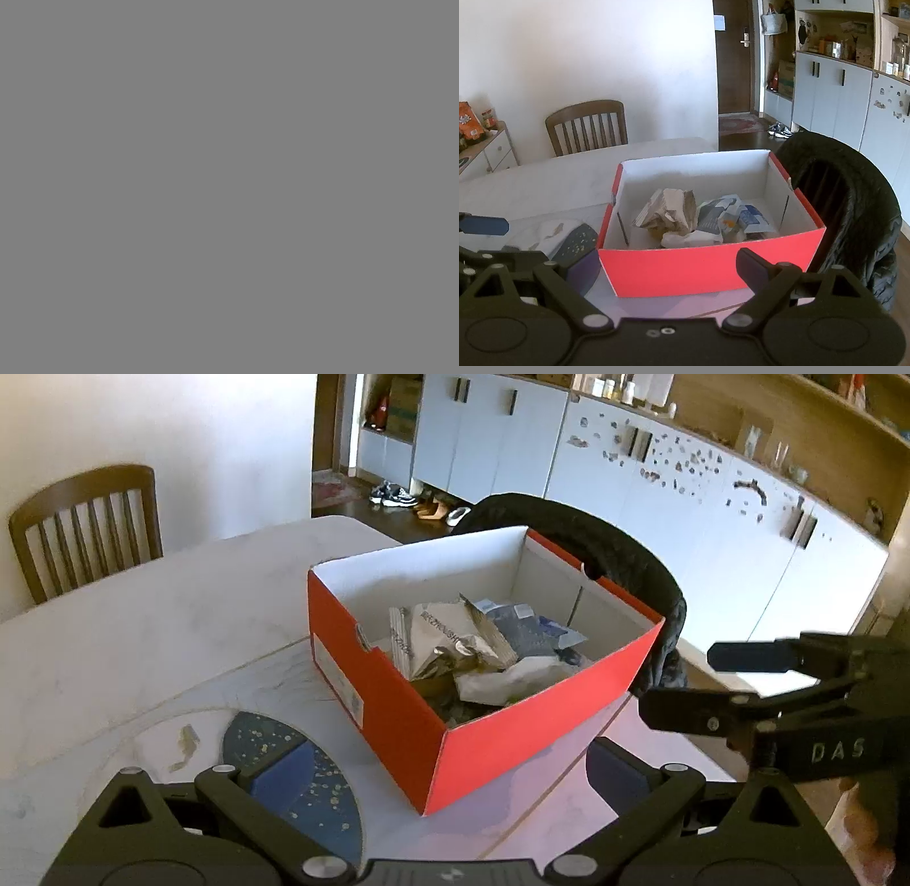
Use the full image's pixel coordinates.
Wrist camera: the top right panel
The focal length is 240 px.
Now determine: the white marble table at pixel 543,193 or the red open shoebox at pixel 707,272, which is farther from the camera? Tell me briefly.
Probably the white marble table.
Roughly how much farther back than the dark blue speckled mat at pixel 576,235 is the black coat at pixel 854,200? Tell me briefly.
Approximately 2.5 inches.
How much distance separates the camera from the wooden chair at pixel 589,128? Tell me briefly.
Roughly 51.6 inches.
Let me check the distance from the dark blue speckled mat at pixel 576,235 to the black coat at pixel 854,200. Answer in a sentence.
It comes to 24.9 inches.
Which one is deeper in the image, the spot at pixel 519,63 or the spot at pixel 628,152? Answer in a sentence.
I'd go with the spot at pixel 519,63.
